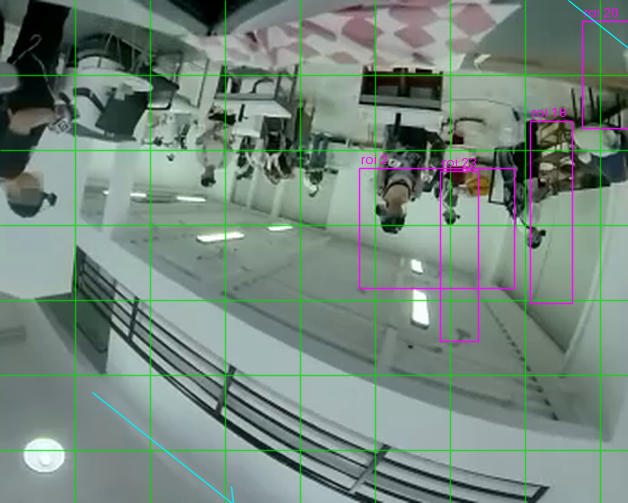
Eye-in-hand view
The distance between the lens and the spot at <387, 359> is 2.8 m.
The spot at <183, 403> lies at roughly 3.1 m from the camera.
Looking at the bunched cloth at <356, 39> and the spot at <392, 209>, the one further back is the spot at <392, 209>.
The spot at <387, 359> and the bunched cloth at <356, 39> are 2.8 m apart.
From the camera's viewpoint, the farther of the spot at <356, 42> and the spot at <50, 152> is the spot at <50, 152>.
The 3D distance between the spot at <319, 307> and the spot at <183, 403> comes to 2.0 m.
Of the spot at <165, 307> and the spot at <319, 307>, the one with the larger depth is the spot at <319, 307>.
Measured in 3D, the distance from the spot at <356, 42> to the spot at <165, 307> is 2.9 m.
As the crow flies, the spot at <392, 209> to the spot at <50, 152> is 4.0 m.
